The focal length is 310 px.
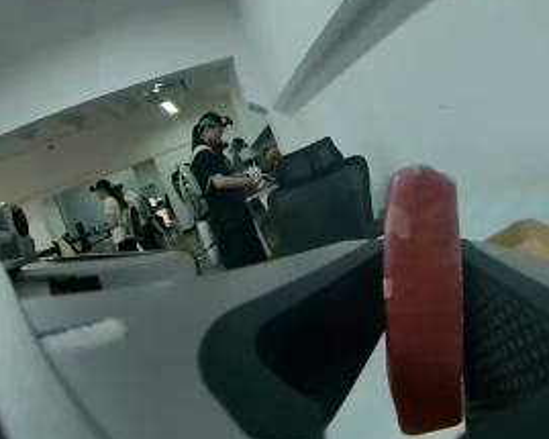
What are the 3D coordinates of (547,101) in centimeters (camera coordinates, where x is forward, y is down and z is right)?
(49.6, -24.0, 62.9)

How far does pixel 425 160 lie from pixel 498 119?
495 millimetres

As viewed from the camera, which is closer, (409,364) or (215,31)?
(409,364)

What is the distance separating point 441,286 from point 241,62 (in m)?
3.29

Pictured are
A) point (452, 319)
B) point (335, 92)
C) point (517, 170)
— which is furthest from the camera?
point (335, 92)

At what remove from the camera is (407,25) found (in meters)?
0.85

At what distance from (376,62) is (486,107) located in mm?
612

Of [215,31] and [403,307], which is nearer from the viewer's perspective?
[403,307]

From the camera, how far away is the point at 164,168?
5.83m

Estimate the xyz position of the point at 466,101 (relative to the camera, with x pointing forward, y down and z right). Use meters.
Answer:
(0.772, -0.339, 0.570)

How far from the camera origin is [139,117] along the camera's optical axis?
570.8 cm

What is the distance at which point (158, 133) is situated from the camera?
227.14 inches

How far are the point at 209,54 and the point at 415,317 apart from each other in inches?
131.56

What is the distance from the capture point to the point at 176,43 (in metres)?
2.91

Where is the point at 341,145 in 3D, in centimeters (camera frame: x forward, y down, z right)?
(207.1, -48.2, 43.4)

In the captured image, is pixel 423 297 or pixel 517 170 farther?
pixel 517 170

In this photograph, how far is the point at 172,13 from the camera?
2855 mm

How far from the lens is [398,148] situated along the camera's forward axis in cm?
133.4

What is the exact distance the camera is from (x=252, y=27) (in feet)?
8.14

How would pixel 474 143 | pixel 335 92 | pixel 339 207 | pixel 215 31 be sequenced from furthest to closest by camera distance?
pixel 215 31 > pixel 335 92 > pixel 339 207 > pixel 474 143

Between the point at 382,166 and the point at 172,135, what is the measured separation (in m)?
4.97

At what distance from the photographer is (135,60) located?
2.93 m

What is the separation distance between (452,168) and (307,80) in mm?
1459
